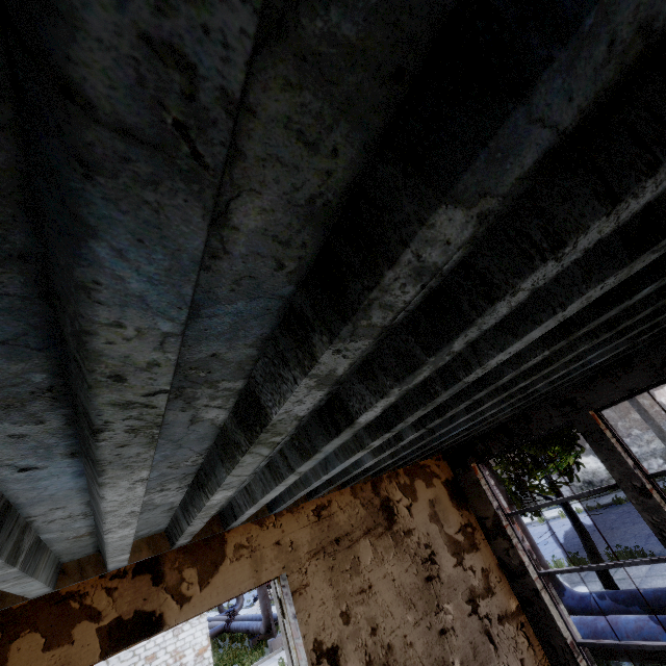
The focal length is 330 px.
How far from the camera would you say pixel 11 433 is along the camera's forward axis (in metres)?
0.99

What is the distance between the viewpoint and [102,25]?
0.27 metres

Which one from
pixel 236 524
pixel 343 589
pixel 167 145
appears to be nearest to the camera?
pixel 167 145

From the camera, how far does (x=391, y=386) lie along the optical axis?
143 cm

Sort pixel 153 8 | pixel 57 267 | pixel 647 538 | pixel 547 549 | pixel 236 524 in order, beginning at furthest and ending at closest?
pixel 547 549 > pixel 647 538 > pixel 236 524 > pixel 57 267 > pixel 153 8

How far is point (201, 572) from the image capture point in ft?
11.1

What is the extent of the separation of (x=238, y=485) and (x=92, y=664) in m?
2.65

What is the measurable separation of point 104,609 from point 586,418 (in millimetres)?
5397

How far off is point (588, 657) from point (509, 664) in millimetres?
1023

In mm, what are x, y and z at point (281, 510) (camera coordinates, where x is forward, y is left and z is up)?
(4008, 620, -2135)

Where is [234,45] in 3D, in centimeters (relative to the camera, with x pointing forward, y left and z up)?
(31, 9, 27)

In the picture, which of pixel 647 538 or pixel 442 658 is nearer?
pixel 442 658

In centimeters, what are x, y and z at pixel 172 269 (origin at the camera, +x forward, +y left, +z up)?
(50, 24, 10)

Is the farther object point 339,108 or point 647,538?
point 647,538

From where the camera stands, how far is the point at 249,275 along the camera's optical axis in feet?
2.62

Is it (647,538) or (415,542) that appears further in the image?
(647,538)

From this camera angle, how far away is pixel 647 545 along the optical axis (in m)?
11.4

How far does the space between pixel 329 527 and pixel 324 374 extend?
12.9 ft

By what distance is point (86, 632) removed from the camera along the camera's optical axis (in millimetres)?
2814

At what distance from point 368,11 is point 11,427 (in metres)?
1.32

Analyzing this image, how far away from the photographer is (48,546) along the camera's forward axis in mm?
2225

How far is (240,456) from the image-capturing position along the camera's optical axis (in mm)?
1495

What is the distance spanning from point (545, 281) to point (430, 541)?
487 centimetres
